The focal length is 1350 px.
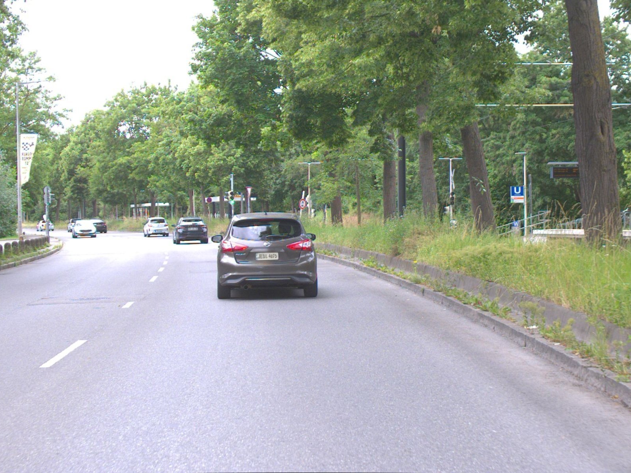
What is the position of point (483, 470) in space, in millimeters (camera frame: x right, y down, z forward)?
(1016, 1405, 8187)

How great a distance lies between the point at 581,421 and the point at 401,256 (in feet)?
72.8

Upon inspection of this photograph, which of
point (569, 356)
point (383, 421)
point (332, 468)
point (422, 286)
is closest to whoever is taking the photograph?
point (332, 468)

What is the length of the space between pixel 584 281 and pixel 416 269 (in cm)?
1379

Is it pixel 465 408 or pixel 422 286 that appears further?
pixel 422 286

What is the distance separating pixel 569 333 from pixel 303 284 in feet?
30.3

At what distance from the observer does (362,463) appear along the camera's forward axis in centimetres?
836

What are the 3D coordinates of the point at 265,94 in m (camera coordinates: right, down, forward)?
(-2.15, -6.07, 58.19)

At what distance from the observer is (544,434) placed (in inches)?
371

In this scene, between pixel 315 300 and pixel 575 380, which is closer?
pixel 575 380

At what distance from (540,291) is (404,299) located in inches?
224

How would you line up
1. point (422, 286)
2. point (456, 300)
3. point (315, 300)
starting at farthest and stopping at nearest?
point (422, 286), point (315, 300), point (456, 300)

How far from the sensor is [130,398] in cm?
1130

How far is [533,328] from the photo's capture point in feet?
52.1

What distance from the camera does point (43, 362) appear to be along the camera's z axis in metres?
14.1

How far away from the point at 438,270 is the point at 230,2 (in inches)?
1386

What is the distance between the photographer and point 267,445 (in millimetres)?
8879

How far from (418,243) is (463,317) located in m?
10.7

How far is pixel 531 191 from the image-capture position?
75.3 m

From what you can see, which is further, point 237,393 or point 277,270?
point 277,270

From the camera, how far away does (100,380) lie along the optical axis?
12441 mm

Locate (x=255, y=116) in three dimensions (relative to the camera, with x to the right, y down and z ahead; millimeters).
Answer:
(-2756, -5482, 62259)

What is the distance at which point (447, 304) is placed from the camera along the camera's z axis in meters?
22.2
